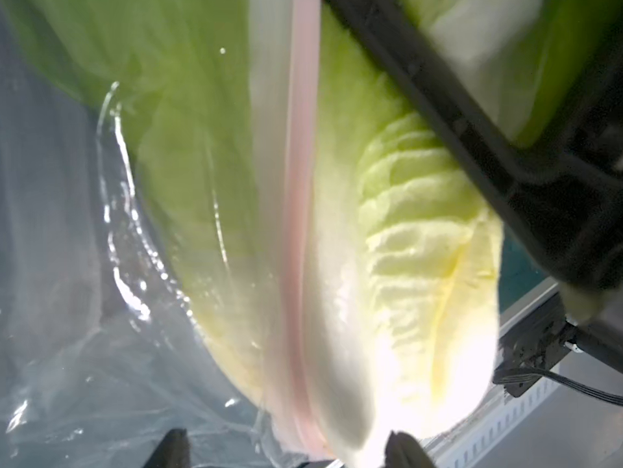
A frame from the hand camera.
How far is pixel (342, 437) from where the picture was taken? It's about 10.8 centimetres away.
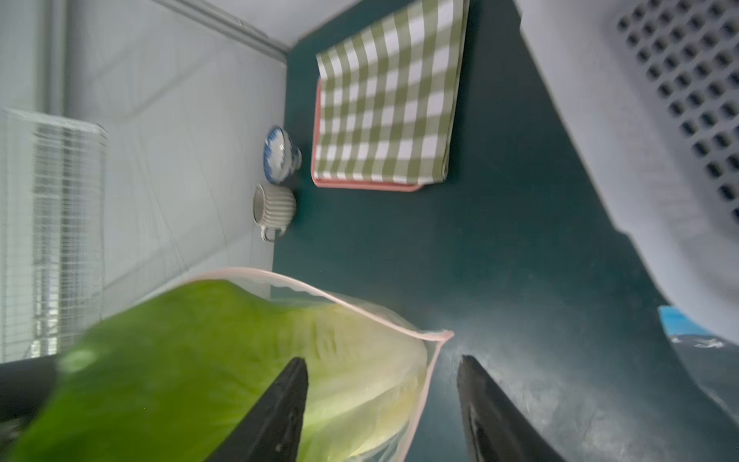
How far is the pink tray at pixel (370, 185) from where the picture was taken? It's about 42.9 centimetres away.
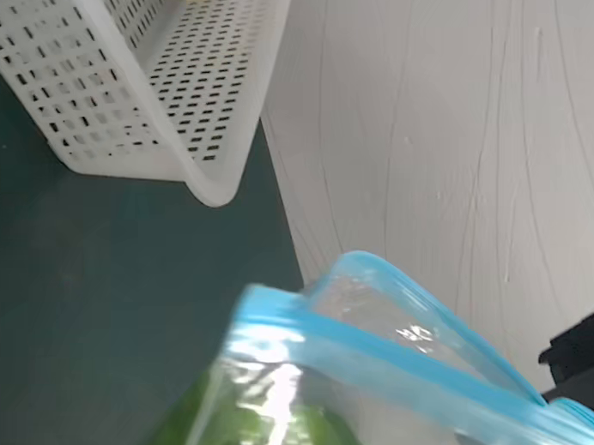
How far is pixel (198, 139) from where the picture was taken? It's about 36.8 centimetres away.
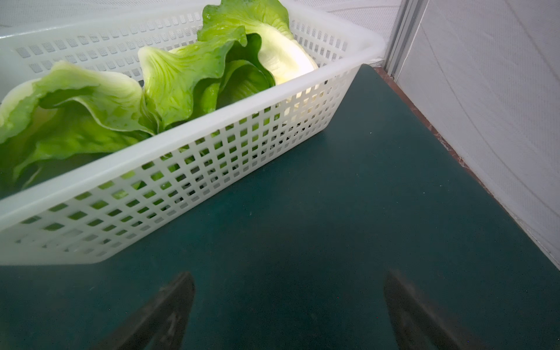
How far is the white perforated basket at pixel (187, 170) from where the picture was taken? It's about 15.2 centimetres away.
